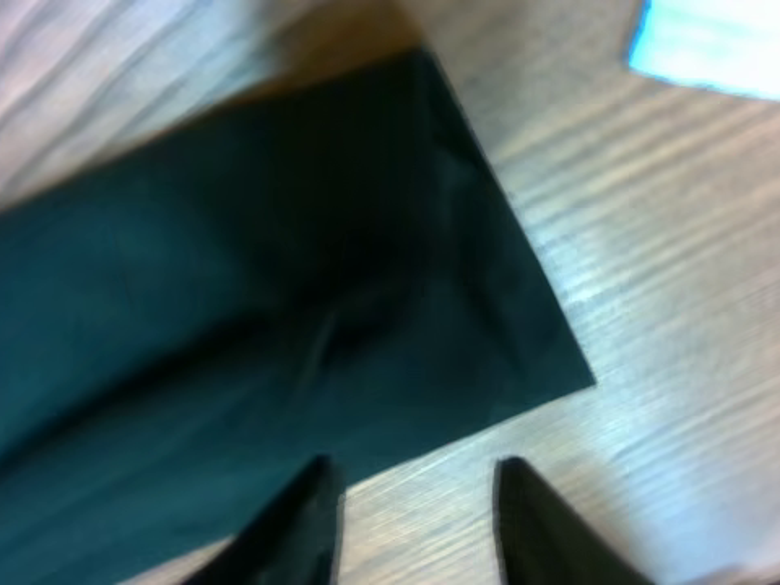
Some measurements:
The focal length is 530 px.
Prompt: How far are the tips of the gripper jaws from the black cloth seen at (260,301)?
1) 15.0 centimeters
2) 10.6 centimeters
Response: 2

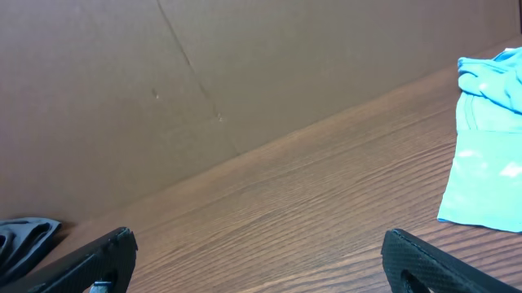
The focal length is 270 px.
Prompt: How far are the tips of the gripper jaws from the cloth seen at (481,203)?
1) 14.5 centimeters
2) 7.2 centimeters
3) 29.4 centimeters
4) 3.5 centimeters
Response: 3

